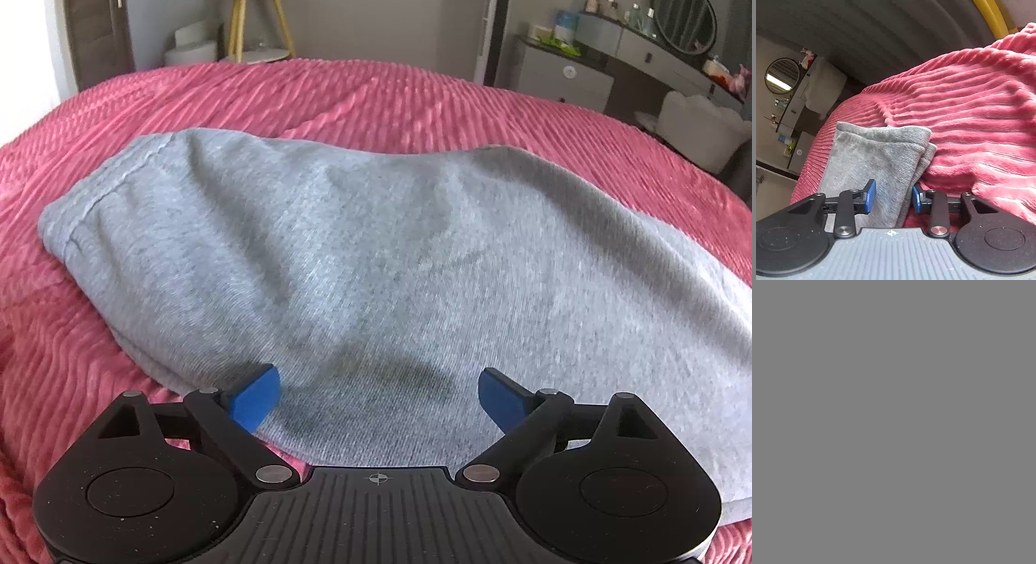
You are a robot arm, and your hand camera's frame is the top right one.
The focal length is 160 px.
Relative to the camera, the bedspread at (986,129) sits at a depth of 13 cm.
Weighing pixel (985,264) against pixel (924,124) for camera distance, the nearer is pixel (985,264).
In the real scene, pixel (841,57) and the bedspread at (986,129) are separated by 145 cm, point to point.
As the crow flies, pixel (924,124) to pixel (946,75) is 8 cm.
The depth of pixel (861,105) is 38 cm.
The camera sees pixel (869,110) at a depth of 33 cm.
Of pixel (1005,109) and pixel (946,75), the one with the larger depth is pixel (946,75).
